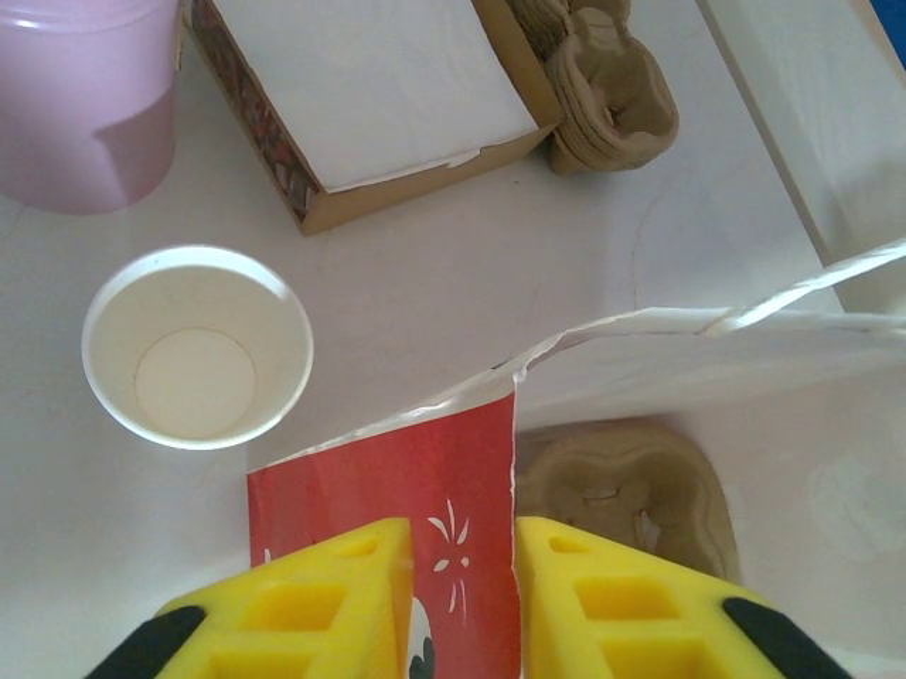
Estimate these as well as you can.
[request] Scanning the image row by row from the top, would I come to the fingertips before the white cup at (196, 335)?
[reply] No.
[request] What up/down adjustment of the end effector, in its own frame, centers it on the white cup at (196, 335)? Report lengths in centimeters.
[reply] 6.2 centimetres down.
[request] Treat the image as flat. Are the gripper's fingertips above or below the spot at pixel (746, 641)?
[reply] Above.
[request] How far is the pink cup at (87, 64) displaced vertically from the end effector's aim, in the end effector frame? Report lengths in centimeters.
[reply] 7.5 centimetres up.
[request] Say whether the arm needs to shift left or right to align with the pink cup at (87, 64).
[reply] Left.
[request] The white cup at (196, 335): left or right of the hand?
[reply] Left.
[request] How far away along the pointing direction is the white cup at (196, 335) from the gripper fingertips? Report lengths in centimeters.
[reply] 21.3 centimetres.
